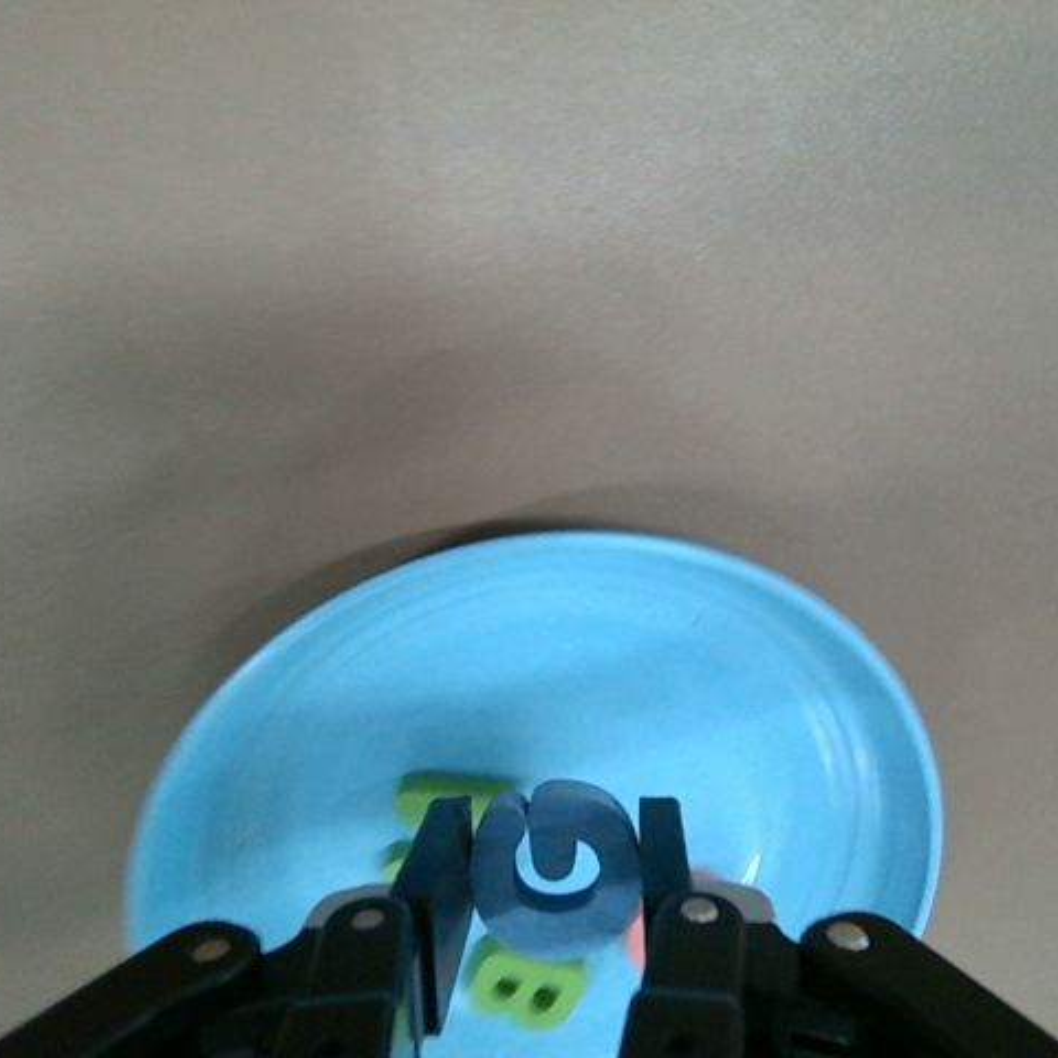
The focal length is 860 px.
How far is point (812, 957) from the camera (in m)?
0.106
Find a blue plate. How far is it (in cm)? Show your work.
Position in the image: (627, 662)
Opposite edges: (177, 745), (922, 727)
Size in the image = sqrt((922 - 177)^2 + (745 - 727)^2) = 745 px
Physical size ≈ 17.2 cm
Depth = focal length * physical size / size in the image = 860 * 17.2 / 745 = 19.9 cm
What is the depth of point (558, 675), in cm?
21.3
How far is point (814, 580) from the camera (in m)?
0.220
